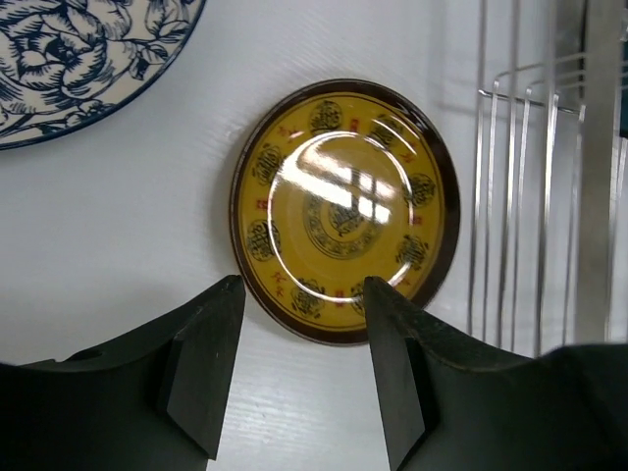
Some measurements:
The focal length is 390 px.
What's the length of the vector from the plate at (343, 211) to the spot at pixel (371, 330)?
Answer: 4 inches
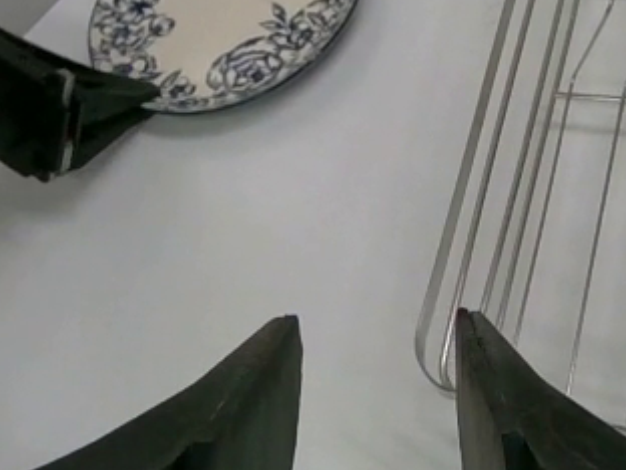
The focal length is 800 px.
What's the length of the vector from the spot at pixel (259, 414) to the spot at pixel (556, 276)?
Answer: 14 inches
